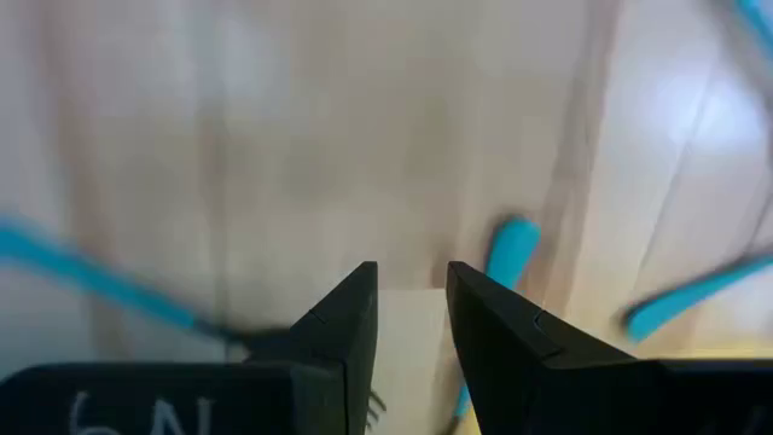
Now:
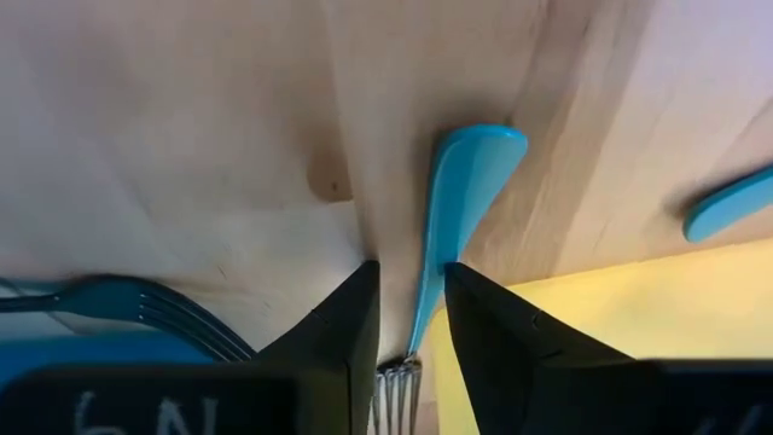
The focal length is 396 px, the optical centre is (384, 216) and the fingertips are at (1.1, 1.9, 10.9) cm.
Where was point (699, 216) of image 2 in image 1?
[634, 318]
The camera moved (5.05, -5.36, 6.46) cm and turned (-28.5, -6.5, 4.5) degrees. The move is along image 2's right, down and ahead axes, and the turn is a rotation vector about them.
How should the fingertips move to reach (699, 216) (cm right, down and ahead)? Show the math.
Match in image 1: (634, 318)
Lens distortion: small
Without the rotation = (634, 318) rotated by (28.5, 6.5, -4.5) degrees = (705, 93)
Disparity in y = 93 − 216 = -123 px
Pixels from centre = 93 − 216 = -123 px
Depth = (focal length × move down − pixels from centre × move ahead) ÷ disparity = (396 × (-5.36) − (-123) × 6.46) ÷ (-123) = (-2122.56 − (-794.58)) ÷ (-123) = -1327.98 ÷ (-123) = 10.8 cm
Right of the camera ≈ 8.8 cm
Down from the camera ≈ 0.0 cm
Offset = (right, down, depth) − fingertips = (8.8, 0.0, 10.8) − (1.1, 1.9, 10.9) = (7.7, -1.9, -0.1) cm
Between the fingers? no
